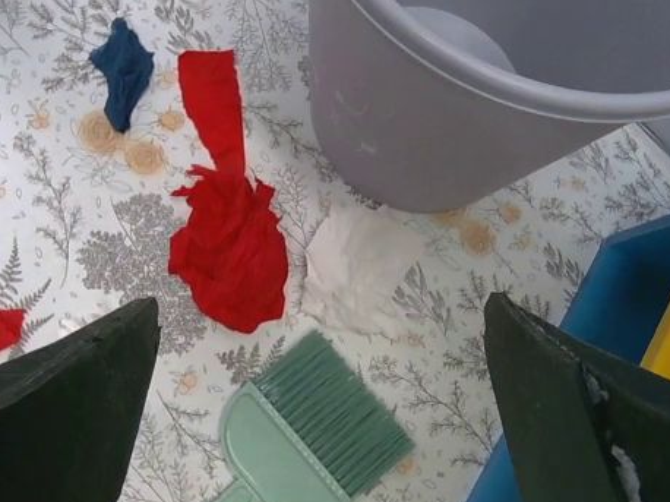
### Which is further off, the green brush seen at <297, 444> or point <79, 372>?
The green brush seen at <297, 444> is deeper.

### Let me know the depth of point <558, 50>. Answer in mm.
I'd estimate 432 mm.

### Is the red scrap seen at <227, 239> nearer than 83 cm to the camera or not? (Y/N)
Y

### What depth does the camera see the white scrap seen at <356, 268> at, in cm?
Its depth is about 45.8 cm.

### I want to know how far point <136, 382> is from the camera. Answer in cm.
Depth: 13.1 cm.

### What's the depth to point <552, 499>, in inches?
Close to 4.2 in.

